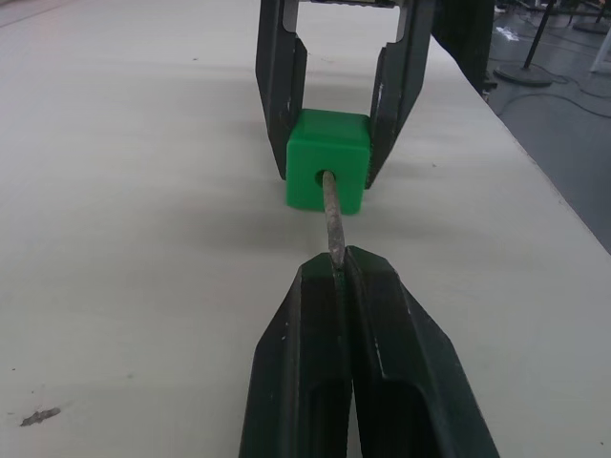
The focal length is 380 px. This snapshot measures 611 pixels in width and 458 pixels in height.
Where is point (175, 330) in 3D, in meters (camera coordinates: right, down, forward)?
(-0.035, 0.028, 0.101)

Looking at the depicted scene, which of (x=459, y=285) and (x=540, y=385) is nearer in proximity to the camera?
(x=540, y=385)

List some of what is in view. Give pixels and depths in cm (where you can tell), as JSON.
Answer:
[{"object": "dark green block", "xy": [307, 157], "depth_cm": 13.0}, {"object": "lace", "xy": [331, 215]}]

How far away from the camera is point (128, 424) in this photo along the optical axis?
0.08 meters

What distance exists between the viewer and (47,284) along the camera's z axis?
4.45 inches

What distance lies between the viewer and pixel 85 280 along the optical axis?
115 millimetres

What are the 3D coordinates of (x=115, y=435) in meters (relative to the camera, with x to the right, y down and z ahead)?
(-0.041, 0.045, 0.081)

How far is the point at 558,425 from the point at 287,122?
0.11 m

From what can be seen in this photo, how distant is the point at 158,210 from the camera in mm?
141

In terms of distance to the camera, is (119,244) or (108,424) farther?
(119,244)

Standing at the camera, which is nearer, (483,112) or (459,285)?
(459,285)

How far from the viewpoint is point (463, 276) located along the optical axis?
0.12 m

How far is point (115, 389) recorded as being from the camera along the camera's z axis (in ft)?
0.29

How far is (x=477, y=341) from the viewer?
104 mm

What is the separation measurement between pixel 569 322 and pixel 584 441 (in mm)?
36

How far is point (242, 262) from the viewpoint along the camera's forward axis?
0.12m

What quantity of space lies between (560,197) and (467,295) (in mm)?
82

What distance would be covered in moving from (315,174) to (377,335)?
0.08 meters
